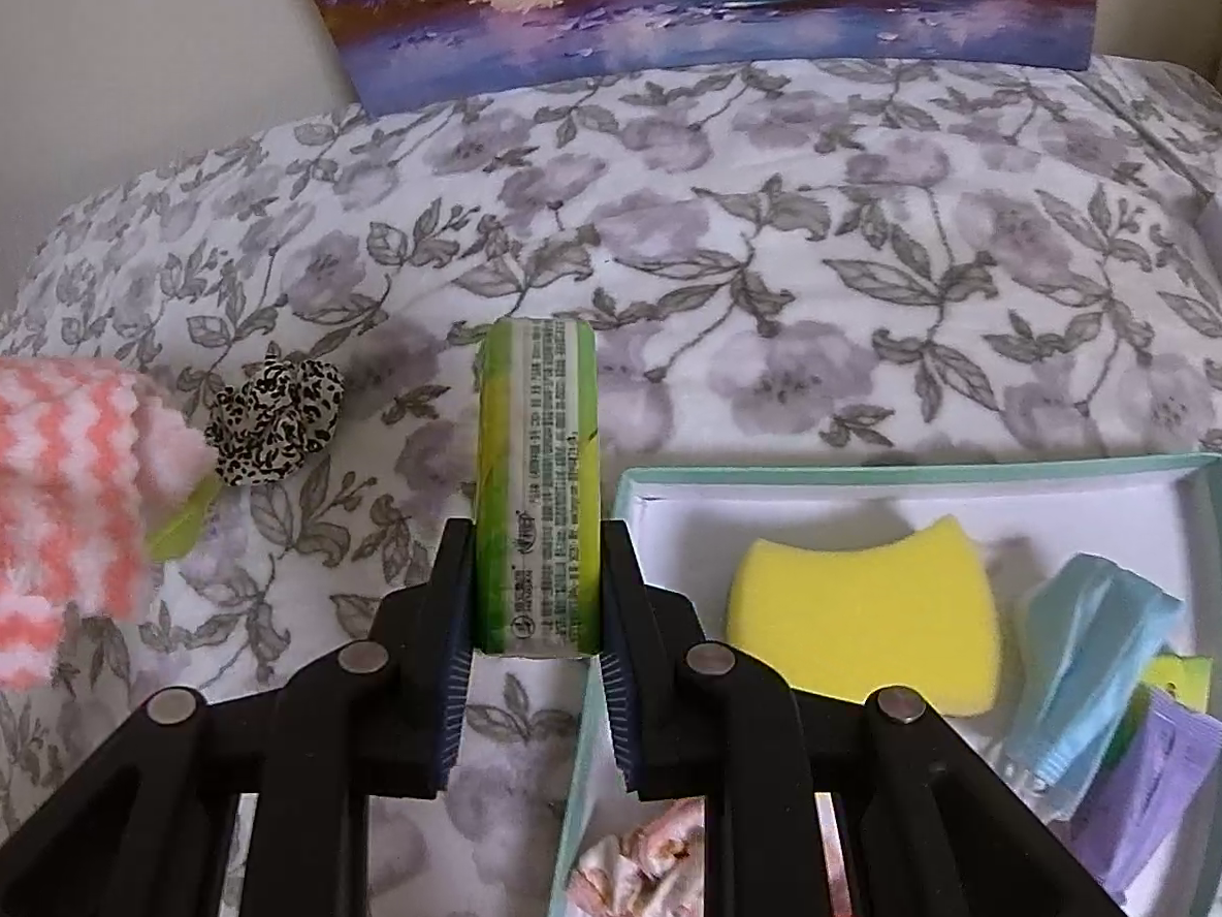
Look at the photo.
Would it be a mistake to describe the green packet at column 536, row 446 as being to the left of the yellow sponge in this photo? no
If a horizontal line sweeps up the photo from its bottom edge, which would it touch first, the green packet at column 536, row 446 or the yellow sponge? the yellow sponge
Would a coin placed midway between the green packet at column 536, row 446 and the yellow sponge be on the right of the yellow sponge in the photo? no
Were the two exactly the same model, which would appear bigger in this gripper's view, the yellow sponge or the green packet at column 536, row 446? the green packet
